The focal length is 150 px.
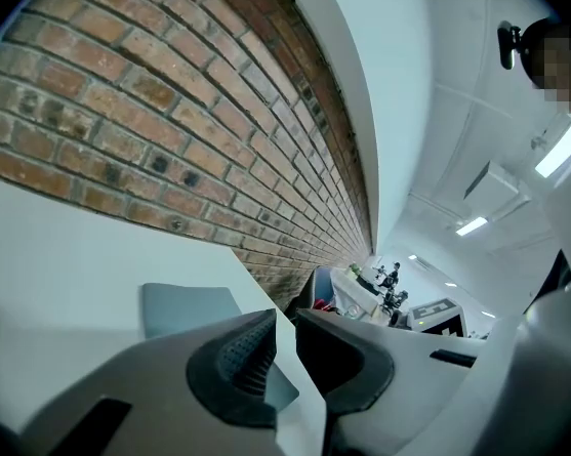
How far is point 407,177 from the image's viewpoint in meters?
1.723

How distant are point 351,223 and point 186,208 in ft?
4.283

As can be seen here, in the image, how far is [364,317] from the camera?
1.356 meters

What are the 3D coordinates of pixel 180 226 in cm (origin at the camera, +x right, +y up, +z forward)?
(-27.4, 0.5, 36.3)

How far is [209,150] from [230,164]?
0.066 metres

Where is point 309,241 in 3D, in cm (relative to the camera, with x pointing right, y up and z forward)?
(14.0, -7.9, 91.0)

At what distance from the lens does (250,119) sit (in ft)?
1.148

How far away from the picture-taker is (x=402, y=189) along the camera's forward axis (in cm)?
176.5

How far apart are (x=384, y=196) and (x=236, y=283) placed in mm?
1303

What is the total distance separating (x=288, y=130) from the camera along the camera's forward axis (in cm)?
44.4

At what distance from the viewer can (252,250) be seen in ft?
1.994

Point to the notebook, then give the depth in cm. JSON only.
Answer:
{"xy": [182, 308], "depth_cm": 18.9}

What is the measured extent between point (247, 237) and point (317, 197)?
39.2cm

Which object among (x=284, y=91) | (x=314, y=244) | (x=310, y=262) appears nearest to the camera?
(x=284, y=91)

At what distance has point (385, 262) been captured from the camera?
435.7cm

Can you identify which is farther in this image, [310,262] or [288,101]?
[310,262]

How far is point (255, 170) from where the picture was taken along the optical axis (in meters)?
0.442

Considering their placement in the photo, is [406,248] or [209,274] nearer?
[209,274]
